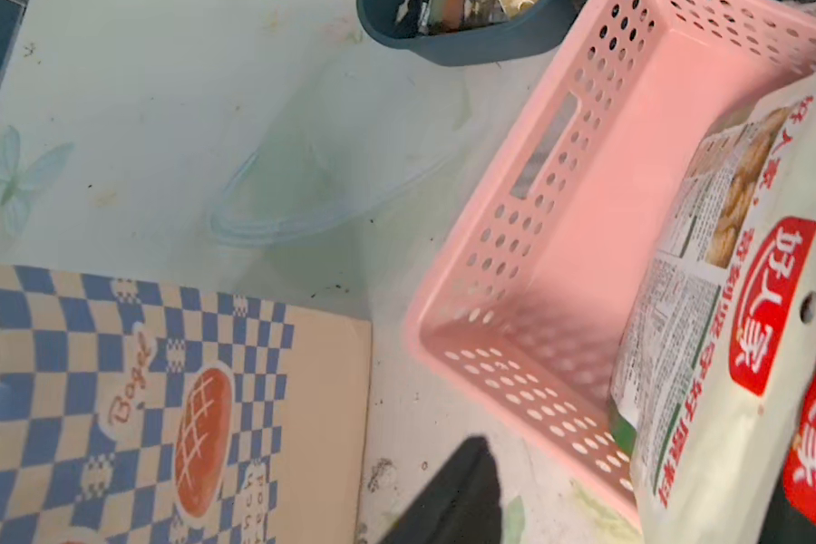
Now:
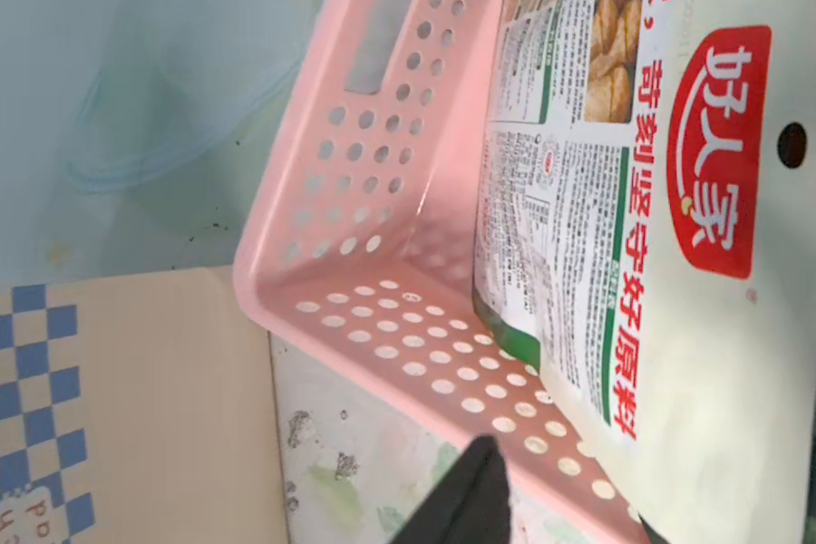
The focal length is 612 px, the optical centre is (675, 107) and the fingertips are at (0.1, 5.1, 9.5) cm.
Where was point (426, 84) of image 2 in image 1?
[552, 198]
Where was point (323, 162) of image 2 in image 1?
[481, 244]
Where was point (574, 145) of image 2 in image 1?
[693, 278]
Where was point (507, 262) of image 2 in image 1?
[632, 361]
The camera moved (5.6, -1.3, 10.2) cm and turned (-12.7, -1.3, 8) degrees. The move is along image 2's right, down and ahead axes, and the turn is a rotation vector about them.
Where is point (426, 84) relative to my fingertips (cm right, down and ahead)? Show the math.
Same point in image 1: (552, 198)
Lens distortion: small
With the camera's turn undone = (552, 198) rotated by (12.7, 1.3, -8) degrees = (572, 77)
Shift in x = 572 − 426 = 146 px
Pixels from centre = 572 − 675 = -103 px
Depth = (focal length × move right − pixels from centre × move ahead) / shift = (612 × 5.6 − (-103) × 10.2) / 146 = (3427.2 − (-1050.6)) / 146 = 4477.8 / 146 = 30.7 cm
Right of the camera = (x − centre x) × depth / focal length = (426 − 675) × 30.7 / 612 = -12.5 cm
Down from the camera = (y − centre y) × depth / focal length = (84 − 107) × 30.7 / 612 = -1.2 cm
From the fingertips = (right, down, depth) − fingertips = (-12.5, -1.2, 30.7) − (0.1, 5.1, 9.5) = (-12.6, -6.3, 21.2) cm
Would the fingertips close on that exact spot? no
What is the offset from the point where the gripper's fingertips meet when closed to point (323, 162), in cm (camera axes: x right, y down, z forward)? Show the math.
Same point in image 1: (481, 244)
Lens distortion: small
With the camera's turn undone = (481, 244) rotated by (12.7, 1.3, -8) degrees = (512, 130)
Shift in x = 512 − 323 = 189 px
Pixels from centre = 512 − 675 = -163 px
Depth = (focal length × move right − pixels from centre × move ahead) / shift = (612 × 5.6 − (-163) × 10.2) / 189 = (3427.2 − (-1662.6)) / 189 = 5089.8 / 189 = 26.9 cm
Right of the camera = (x − centre x) × depth / focal length = (323 − 675) × 26.9 / 612 = -15.5 cm
Down from the camera = (y − centre y) × depth / focal length = (162 − 107) × 26.9 / 612 = 2.4 cm
From the fingertips = (right, down, depth) − fingertips = (-15.5, 2.4, 26.9) − (0.1, 5.1, 9.5) = (-15.6, -2.7, 17.4) cm
Would the fingertips close on that exact spot? no
